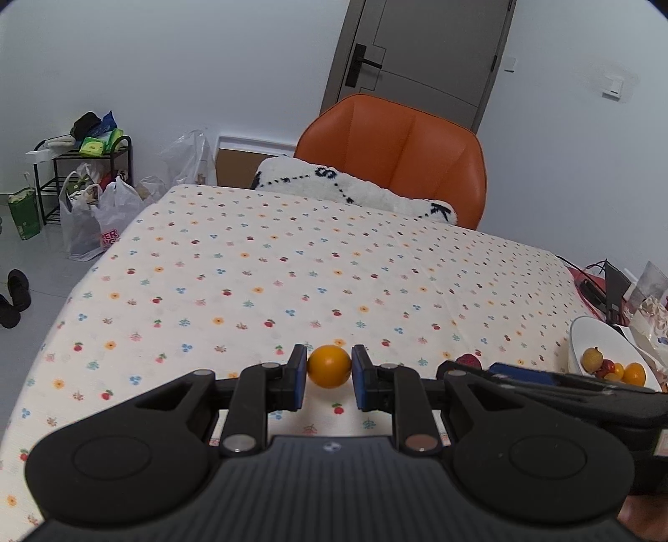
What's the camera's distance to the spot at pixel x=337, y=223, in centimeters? 37.8 cm
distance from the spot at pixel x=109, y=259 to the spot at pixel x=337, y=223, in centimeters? 26.1 cm
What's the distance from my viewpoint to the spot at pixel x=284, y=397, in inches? 3.9 in
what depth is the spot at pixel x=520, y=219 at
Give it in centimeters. 119.3 cm
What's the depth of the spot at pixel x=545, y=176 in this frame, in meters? 1.039 m
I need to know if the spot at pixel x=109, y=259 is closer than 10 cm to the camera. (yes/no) No
